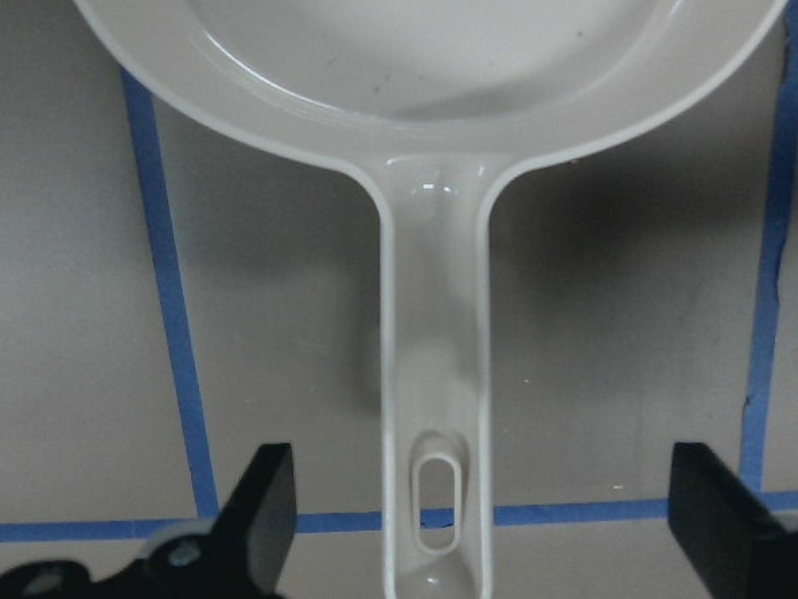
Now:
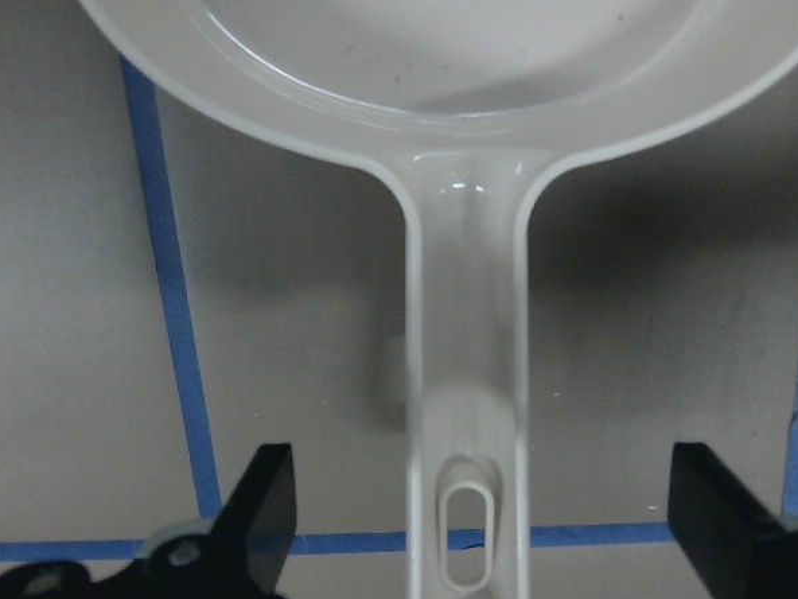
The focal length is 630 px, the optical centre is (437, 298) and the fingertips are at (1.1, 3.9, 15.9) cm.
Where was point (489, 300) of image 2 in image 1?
[457, 291]
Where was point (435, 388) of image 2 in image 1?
[407, 367]
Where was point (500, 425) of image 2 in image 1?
[466, 401]
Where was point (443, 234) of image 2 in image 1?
[414, 231]
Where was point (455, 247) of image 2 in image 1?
[426, 243]
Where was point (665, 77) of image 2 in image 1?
[620, 88]
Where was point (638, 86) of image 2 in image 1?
[596, 96]
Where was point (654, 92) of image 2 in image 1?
[609, 101]
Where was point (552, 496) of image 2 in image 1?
[523, 476]
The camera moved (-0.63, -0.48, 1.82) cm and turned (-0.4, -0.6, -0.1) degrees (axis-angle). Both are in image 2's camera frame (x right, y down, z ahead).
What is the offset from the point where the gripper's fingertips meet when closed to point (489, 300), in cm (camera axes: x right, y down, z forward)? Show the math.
Match in image 1: (457, 291)
Lens distortion: small
With the camera's turn undone = (457, 291) rotated by (0.4, 0.6, 0.1) degrees = (464, 287)
Shift in x = 464 - 489 = -25 px
Pixels from centre = 464 - 437 = 27 px
Depth = (focal length · move right - pixels from centre · move ahead) / shift = (630 · (-0.63) - 27 · 1.82) / (-25) = (-396.9 - 49.14) / (-25) = -446.04 / (-25) = 17.8 cm
Right of the camera = (x - centre x) · depth / focal length = (489 - 437) · 17.8 / 630 = 1.5 cm
Down from the camera = (y - centre y) · depth / focal length = (300 - 298) · 17.8 / 630 = 0.1 cm
Offset = (right, down, depth) - fingertips = (1.5, 0.1, 17.8) - (1.1, 3.9, 15.9) = (0.4, -3.8, 1.9) cm
Is that point where the fingertips would close? no
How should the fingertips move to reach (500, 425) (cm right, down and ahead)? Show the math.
Match in image 1: (466, 401)
Lens distortion: small
With the camera's turn undone = (466, 401) rotated by (0.4, 0.6, 0.1) degrees = (472, 397)
Shift in x = 472 - 500 = -28 px
Pixels from centre = 472 - 437 = 35 px
Depth = (focal length · move right - pixels from centre · move ahead) / shift = (630 · (-0.63) - 35 · 1.82) / (-28) = (-396.9 - 63.7) / (-28) = -460.6 / (-28) = 16.4 cm
Right of the camera = (x - centre x) · depth / focal length = (500 - 437) · 16.4 / 630 = 1.6 cm
Down from the camera = (y - centre y) · depth / focal length = (425 - 298) · 16.4 / 630 = 3.3 cm
Offset = (right, down, depth) - fingertips = (1.6, 3.3, 16.4) - (1.1, 3.9, 15.9) = (0.5, -0.6, 0.5) cm
Is that point where the fingertips would close? maybe
